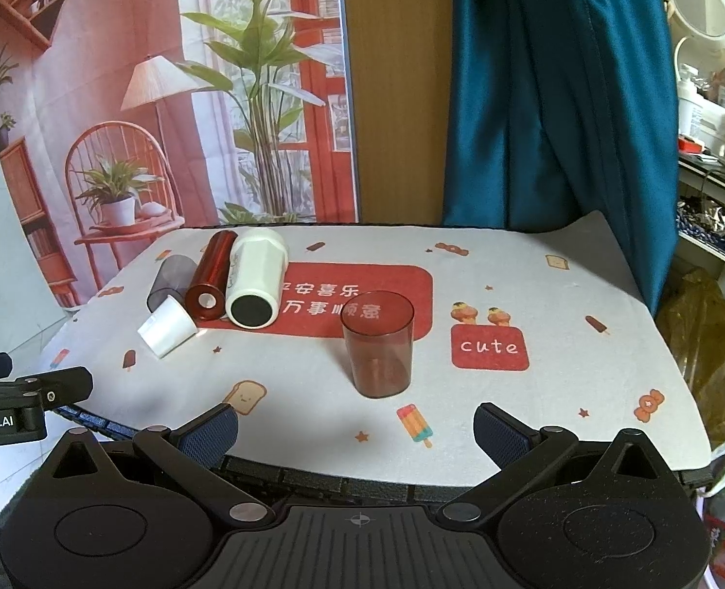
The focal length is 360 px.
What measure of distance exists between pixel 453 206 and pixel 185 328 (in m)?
0.513

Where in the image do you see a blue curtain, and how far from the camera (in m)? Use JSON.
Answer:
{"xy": [558, 102], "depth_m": 0.422}

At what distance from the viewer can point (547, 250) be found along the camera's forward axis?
1.948 ft

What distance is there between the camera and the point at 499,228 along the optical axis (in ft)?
2.217

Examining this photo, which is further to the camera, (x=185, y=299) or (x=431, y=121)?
(x=431, y=121)

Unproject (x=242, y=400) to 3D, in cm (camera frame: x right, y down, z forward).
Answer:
(-13.0, 11.4, 36.9)

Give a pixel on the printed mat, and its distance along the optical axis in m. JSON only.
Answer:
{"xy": [542, 398], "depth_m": 0.343}

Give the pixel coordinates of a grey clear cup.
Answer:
[171,281]

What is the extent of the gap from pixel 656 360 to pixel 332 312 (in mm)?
453

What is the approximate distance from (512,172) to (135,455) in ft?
2.122

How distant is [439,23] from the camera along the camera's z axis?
1.632 ft

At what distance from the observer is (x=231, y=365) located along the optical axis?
41.3cm

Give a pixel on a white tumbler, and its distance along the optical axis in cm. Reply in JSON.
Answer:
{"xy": [256, 284], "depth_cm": 43.3}

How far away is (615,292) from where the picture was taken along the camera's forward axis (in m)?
0.482

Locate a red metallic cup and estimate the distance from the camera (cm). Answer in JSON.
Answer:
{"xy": [212, 282], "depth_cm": 47.2}

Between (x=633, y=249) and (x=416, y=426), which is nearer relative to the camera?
(x=416, y=426)

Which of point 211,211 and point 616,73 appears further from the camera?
point 211,211

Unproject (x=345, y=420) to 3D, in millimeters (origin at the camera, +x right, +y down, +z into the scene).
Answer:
(-17, 124, 344)

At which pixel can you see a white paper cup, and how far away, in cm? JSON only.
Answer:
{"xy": [167, 331], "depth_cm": 41.4}

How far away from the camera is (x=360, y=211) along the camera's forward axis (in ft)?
3.069

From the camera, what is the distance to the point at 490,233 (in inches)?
25.58

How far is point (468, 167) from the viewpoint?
601 millimetres

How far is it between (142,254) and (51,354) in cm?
32.4
